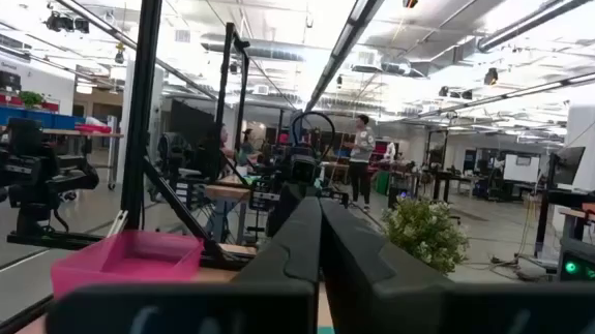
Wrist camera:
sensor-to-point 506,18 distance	3.73 m
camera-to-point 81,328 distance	0.04 m
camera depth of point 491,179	5.01 m
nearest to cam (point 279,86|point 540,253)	point 540,253
